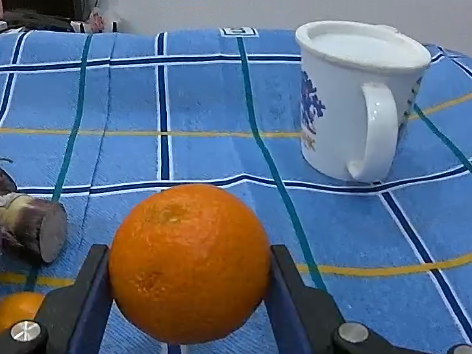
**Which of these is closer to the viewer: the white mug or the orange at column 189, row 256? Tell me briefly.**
The orange, I think.

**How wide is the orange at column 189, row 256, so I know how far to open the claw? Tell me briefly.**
4.2 centimeters, roughly.

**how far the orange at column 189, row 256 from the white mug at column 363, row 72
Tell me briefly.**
That's roughly 18.3 centimeters.

